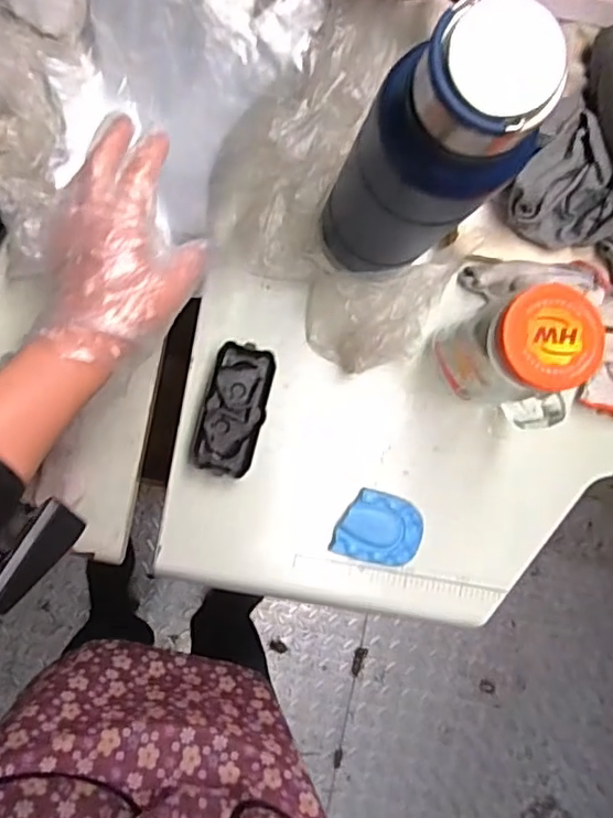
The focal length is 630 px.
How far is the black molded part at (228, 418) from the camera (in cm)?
53.5
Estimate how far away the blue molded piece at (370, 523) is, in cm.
55.0
